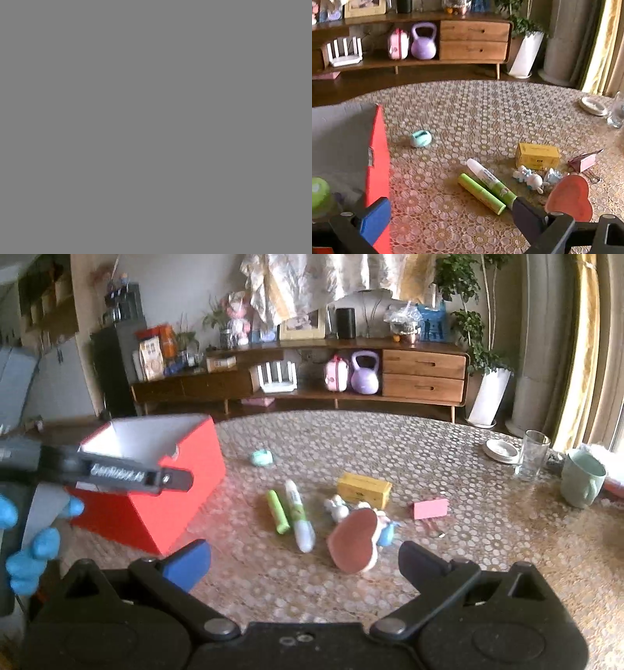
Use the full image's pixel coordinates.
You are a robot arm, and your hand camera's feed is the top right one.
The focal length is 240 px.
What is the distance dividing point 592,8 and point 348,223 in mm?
1902

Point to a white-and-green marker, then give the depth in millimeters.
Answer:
[491, 181], 338 millimeters

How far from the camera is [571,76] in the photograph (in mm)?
1806

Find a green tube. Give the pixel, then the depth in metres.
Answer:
[482, 194], 0.318 metres

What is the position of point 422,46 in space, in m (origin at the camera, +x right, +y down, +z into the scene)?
(-0.310, -0.560, 1.572)

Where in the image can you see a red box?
(381, 154)

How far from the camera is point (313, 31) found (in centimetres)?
134.9

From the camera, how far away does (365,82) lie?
168.1cm

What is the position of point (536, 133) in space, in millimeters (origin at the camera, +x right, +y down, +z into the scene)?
(140, 12, 475)

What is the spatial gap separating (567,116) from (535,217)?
19.02 inches

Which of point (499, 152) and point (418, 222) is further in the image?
point (499, 152)

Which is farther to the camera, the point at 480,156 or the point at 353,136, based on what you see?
the point at 480,156

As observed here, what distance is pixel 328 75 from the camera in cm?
167.8

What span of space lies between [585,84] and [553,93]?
4.035 feet

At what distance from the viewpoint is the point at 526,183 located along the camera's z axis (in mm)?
361

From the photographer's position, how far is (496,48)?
168.8cm

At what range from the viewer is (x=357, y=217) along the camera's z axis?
0.104 metres

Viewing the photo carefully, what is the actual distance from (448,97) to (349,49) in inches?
56.88

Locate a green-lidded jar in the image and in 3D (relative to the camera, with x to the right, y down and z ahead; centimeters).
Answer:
(312,194), at (-16.2, 6.9, 20.6)

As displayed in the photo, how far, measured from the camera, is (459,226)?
0.948 feet

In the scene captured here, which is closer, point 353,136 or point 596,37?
point 353,136
